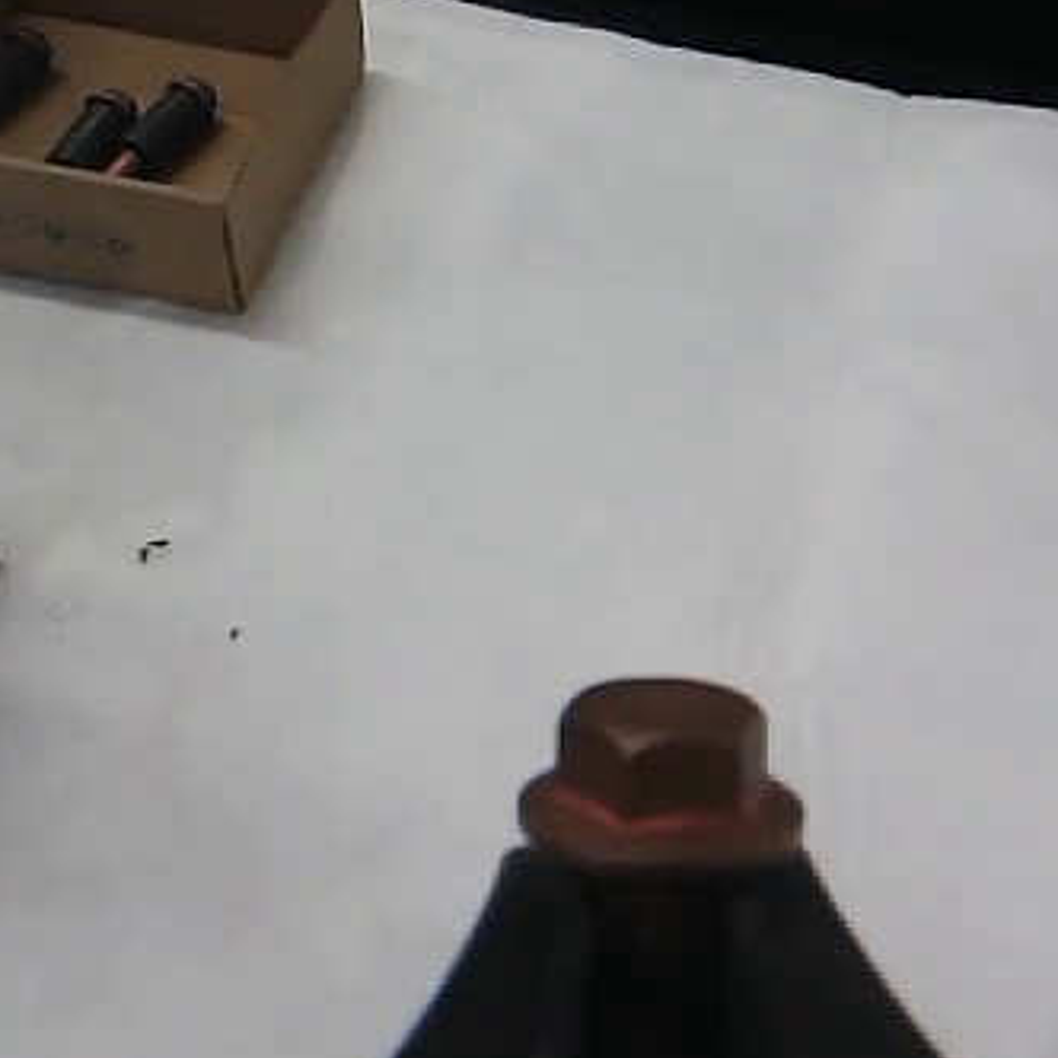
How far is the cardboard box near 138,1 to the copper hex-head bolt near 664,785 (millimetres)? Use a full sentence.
In the real scene, the cardboard box near 138,1 and the copper hex-head bolt near 664,785 are separated by 587 millimetres, point to point.

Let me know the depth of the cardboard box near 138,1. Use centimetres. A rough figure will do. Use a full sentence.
The z-distance from the camera to the cardboard box near 138,1 is 61 centimetres.

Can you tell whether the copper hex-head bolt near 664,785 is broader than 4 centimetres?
Nope.

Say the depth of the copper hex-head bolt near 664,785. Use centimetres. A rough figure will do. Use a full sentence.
From where the picture was taken, the copper hex-head bolt near 664,785 is about 10 centimetres away.

